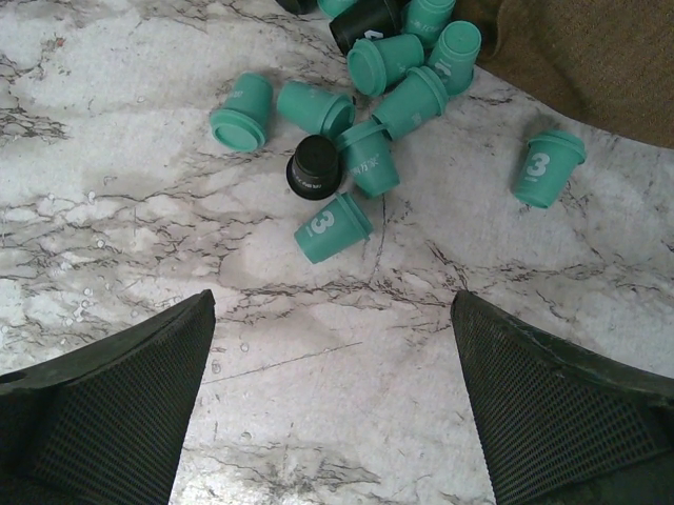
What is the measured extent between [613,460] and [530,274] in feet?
0.76

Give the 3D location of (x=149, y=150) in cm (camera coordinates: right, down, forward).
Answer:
(-13.0, -7.1, 28.0)

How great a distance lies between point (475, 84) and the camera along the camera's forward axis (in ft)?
0.95

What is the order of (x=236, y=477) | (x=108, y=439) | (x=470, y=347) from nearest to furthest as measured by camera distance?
(x=108, y=439)
(x=470, y=347)
(x=236, y=477)

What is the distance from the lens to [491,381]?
11.1 centimetres

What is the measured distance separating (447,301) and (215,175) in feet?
0.58

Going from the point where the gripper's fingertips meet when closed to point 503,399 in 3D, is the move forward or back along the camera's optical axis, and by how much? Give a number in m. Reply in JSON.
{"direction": "back", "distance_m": 0.045}

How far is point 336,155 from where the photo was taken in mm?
239

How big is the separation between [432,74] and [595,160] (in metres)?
0.13

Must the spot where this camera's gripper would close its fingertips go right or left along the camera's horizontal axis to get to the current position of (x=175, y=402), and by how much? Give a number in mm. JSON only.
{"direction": "left", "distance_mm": 40}

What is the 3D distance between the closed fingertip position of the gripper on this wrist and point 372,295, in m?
0.13

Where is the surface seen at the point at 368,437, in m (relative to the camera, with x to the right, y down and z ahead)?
(0.018, 0.116, 0.262)

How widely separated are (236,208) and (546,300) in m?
0.22

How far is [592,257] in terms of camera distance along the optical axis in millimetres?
279

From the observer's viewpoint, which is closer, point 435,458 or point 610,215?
point 435,458

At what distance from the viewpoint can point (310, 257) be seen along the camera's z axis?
0.25 meters

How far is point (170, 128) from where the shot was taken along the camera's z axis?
11.10 inches

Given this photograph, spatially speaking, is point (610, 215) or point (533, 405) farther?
point (610, 215)

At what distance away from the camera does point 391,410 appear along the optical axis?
0.868 ft

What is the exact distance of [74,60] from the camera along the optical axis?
0.29 m

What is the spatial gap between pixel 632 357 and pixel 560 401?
9.88 inches

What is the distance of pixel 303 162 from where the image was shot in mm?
239

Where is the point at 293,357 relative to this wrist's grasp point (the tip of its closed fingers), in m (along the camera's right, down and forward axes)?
(-0.024, 0.048, 0.118)

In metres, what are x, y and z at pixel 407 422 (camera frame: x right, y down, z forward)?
(0.043, 0.107, 0.264)

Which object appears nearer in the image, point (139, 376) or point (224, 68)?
point (139, 376)

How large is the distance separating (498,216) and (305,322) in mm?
148

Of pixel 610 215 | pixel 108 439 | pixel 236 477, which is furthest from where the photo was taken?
pixel 610 215
